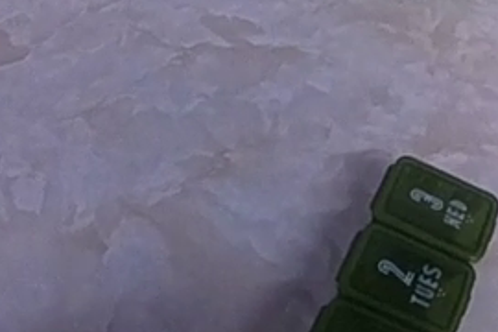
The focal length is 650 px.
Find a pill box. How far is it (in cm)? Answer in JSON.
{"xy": [399, 290], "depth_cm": 20.2}
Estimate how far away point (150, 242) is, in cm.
22.4
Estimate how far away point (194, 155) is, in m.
0.243
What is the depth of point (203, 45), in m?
0.270
